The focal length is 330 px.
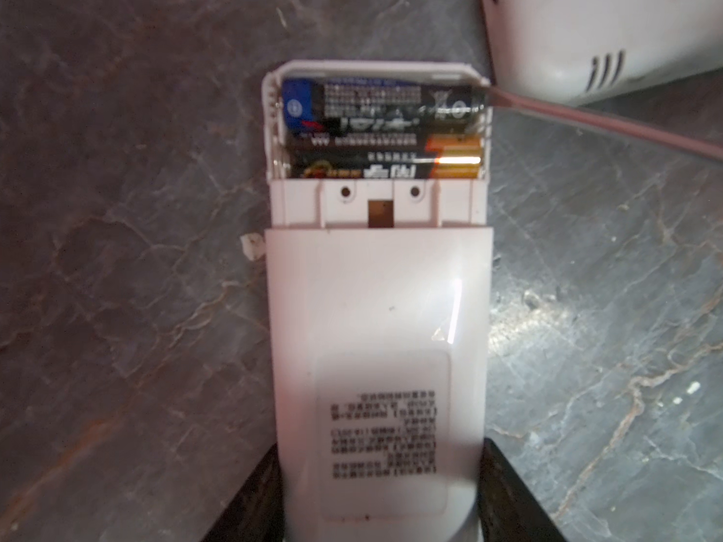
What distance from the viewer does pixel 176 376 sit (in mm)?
96

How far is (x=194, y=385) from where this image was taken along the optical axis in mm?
96

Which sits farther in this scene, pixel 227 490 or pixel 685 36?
pixel 227 490

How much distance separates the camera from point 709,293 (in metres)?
0.091

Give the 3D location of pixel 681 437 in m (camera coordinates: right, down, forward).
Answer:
(0.101, 0.049, 0.097)

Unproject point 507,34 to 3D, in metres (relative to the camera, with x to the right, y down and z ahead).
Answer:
(0.033, -0.050, 0.072)

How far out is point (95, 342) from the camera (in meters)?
0.095

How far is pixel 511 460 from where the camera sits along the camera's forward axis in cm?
9.8

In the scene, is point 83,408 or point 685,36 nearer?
point 685,36

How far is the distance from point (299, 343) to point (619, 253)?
3.59 inches

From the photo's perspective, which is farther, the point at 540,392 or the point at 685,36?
the point at 540,392

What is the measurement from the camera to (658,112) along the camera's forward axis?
84 mm

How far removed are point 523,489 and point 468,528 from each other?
23 mm

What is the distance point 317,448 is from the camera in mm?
78

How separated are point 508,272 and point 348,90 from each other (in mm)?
61

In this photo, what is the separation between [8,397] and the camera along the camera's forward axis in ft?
0.319

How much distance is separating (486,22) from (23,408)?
15.8cm
